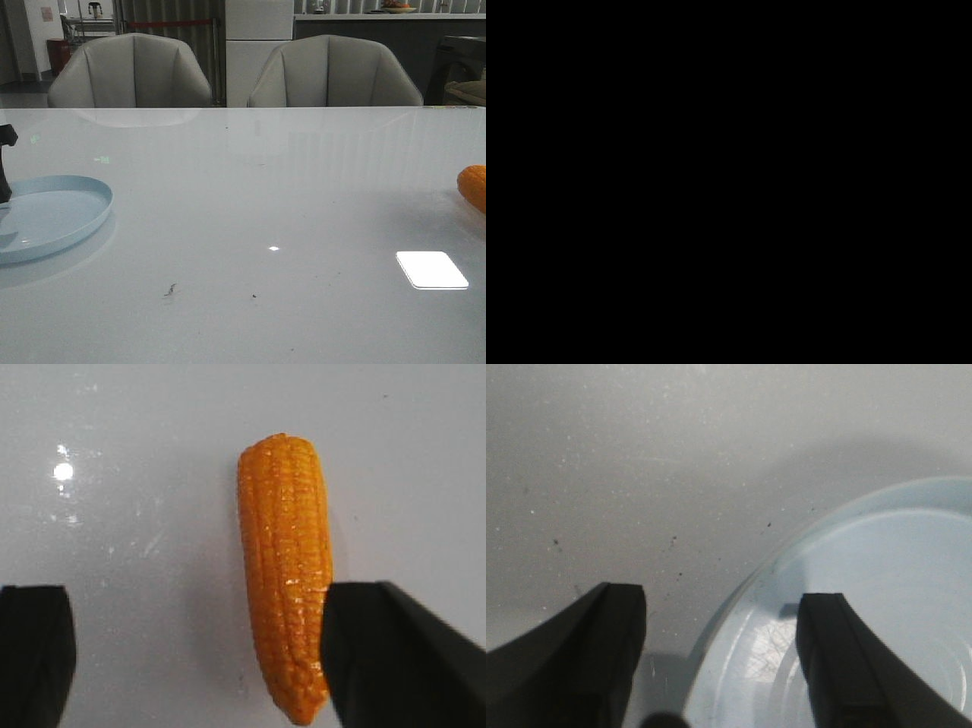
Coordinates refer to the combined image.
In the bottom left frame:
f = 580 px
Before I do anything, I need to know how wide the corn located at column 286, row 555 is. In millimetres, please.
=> 39
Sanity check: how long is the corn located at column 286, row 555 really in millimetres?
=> 135
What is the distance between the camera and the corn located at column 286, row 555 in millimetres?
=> 263
